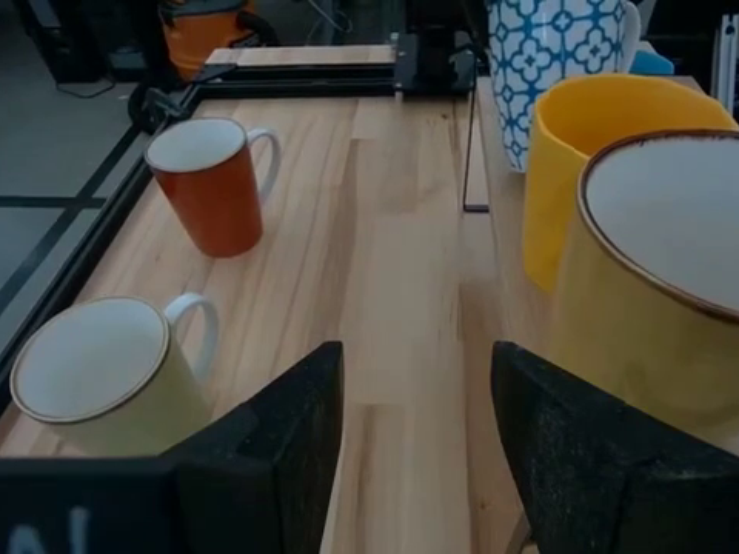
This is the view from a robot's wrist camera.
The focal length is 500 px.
> Which side edge of the image is the orange mug close to, left or right?
left
> From the wrist camera's view, if the gripper slides right, is it moving toward or away from the orange mug?
away from
